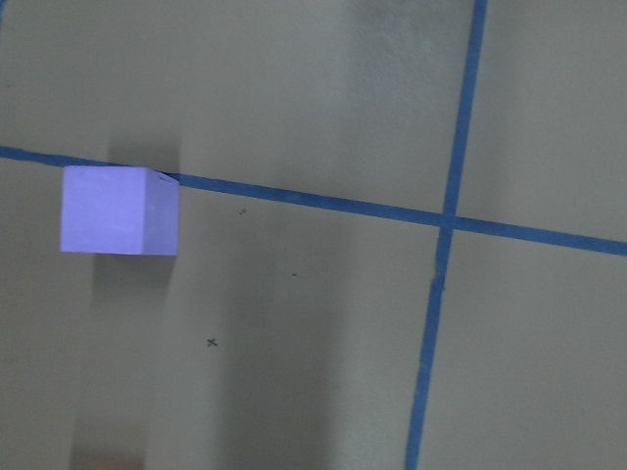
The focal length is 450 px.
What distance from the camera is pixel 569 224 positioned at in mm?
339

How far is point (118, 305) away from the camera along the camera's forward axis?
0.366 m

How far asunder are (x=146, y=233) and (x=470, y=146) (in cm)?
24.7

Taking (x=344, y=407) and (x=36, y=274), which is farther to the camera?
(x=36, y=274)

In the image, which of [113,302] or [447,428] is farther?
[113,302]

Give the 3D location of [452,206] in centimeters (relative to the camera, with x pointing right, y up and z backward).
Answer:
(10.5, 2.1, -34.7)

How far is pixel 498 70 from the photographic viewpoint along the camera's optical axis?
34.9cm

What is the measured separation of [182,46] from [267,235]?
6.76 inches

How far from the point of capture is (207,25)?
0.371 m

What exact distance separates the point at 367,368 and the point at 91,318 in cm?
22.6

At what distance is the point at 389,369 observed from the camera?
0.345m

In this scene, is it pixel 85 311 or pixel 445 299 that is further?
pixel 85 311

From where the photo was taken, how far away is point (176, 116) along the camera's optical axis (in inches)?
14.57

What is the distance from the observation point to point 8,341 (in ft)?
1.222

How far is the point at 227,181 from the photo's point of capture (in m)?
0.364

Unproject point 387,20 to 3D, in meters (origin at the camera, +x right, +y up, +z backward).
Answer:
(0.058, 0.169, -0.358)

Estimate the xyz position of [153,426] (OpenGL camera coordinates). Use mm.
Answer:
(-128, -153, -359)

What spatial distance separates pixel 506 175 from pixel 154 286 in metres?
0.289

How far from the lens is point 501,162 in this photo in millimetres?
346

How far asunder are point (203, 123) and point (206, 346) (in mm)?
179

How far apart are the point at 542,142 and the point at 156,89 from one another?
30.8cm
